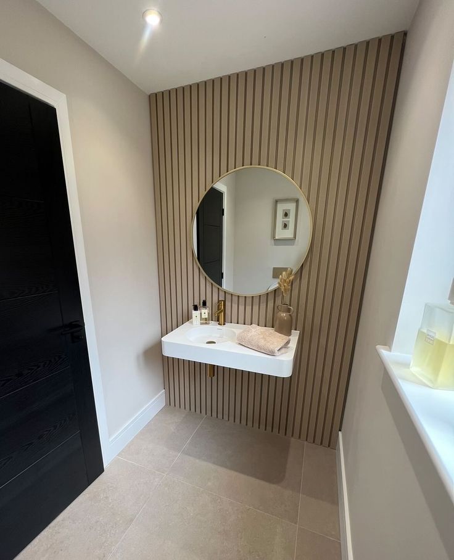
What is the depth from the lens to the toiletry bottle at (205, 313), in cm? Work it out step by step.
Edges: (204, 299), (204, 324)
Actual span across the line of sight ≈ 18.5 cm
Span in the image = 324 − 299 = 25 px
Focal length ≈ 230 px
Depth = focal length × actual span ÷ span in the image = 230 × 18.5 ÷ 25 = 170.2 cm
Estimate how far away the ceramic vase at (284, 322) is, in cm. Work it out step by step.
Edges: (285, 304), (282, 334)
Actual span across the line of sight ≈ 19.7 cm
Span in the image = √((285 − 282)² + (334 − 304)²) = 30 px
Depth = focal length × actual span ÷ span in the image = 230 × 19.7 ÷ 30 = 151.0 cm
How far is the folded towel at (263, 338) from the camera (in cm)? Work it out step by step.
Edges: (239, 331), (286, 346)
Actual span across the line of sight ≈ 29.6 cm
Span in the image = √((286 − 239)² + (346 − 331)²) = 49 px
Depth = focal length × actual span ÷ span in the image = 230 × 29.6 ÷ 49 = 138.9 cm
